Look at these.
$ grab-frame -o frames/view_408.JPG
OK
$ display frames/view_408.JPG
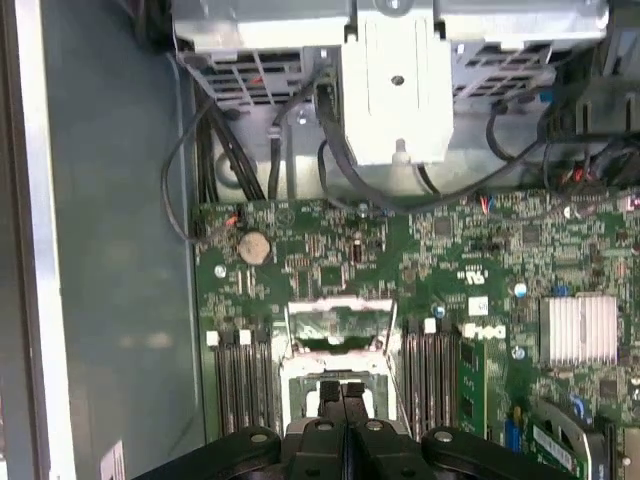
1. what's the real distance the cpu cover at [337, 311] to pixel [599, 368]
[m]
0.181
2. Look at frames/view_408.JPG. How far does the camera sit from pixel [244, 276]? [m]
0.260
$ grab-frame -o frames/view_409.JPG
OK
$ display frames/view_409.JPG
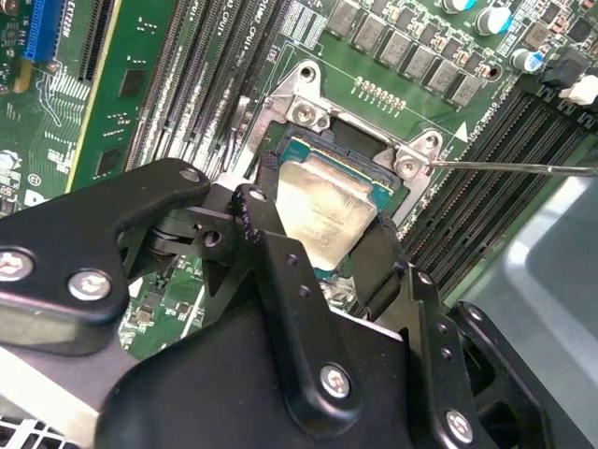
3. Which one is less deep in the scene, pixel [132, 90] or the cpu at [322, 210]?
pixel [132, 90]
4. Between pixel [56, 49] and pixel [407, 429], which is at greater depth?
pixel [56, 49]
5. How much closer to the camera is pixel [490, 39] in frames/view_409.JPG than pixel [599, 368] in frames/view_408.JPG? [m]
0.133
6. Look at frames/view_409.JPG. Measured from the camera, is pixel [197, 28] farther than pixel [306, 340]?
yep
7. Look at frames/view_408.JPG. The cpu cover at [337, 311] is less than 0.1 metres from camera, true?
nope
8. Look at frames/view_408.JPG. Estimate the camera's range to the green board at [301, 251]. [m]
0.259
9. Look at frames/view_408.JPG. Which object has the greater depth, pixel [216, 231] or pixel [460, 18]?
pixel [216, 231]
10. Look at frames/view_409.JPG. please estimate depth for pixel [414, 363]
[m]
0.081
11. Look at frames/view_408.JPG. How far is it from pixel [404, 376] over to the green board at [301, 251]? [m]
0.107
